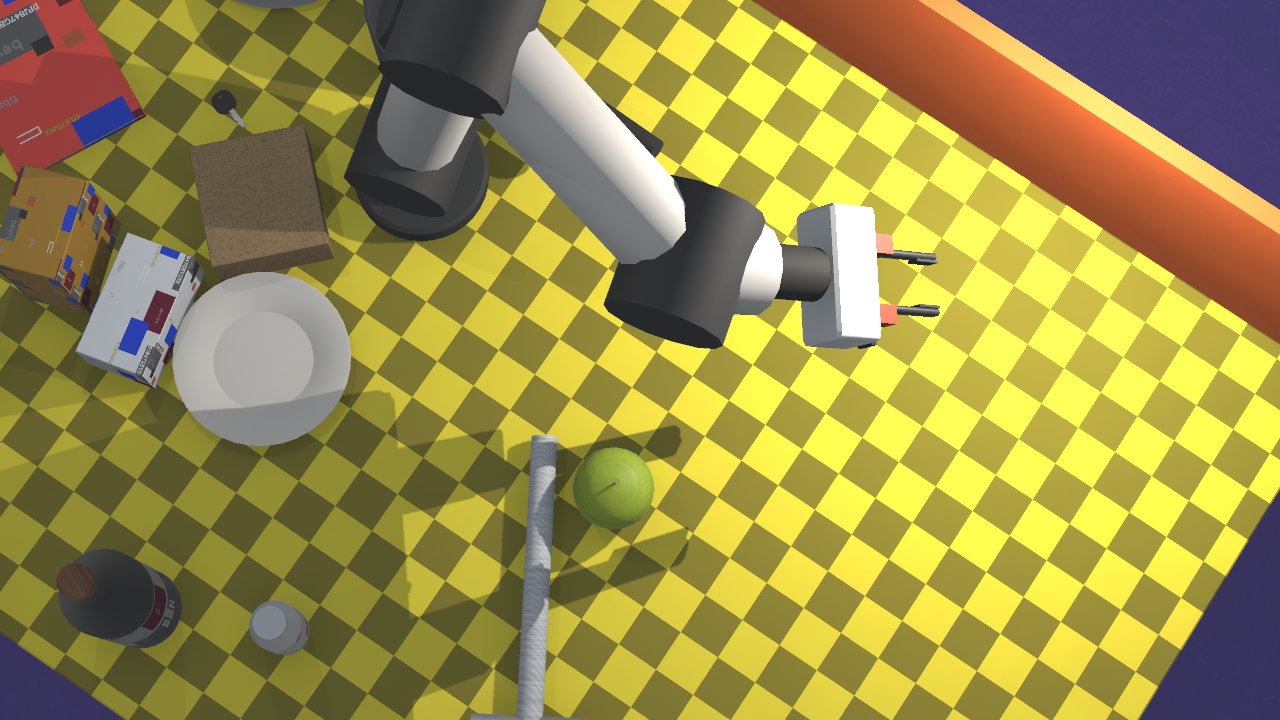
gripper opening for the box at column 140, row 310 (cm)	8
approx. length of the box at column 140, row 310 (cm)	13
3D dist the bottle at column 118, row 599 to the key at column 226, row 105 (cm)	55
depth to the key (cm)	215
